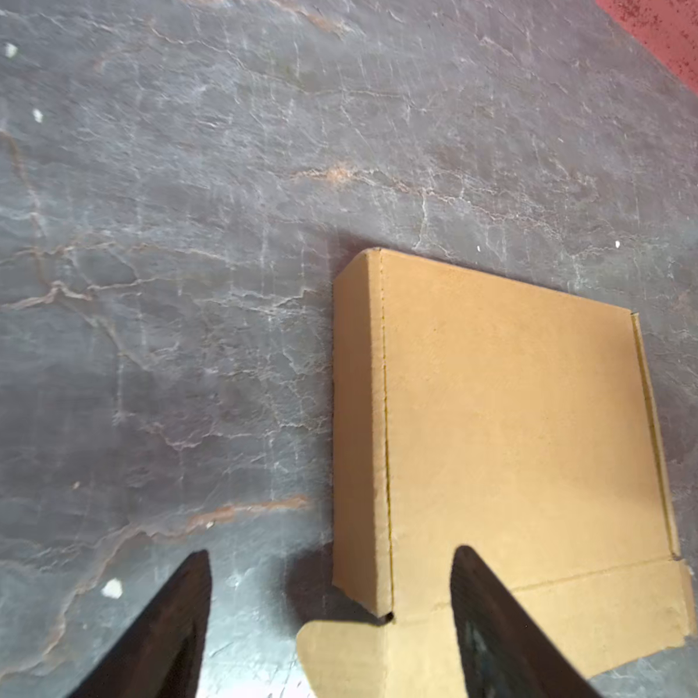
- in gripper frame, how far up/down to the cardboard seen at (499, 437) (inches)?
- 1.2 in down
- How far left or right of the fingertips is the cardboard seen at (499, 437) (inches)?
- 3.2 in to the right
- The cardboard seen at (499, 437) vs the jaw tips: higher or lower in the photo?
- higher
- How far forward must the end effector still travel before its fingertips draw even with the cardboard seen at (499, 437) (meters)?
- roughly 0.086 m
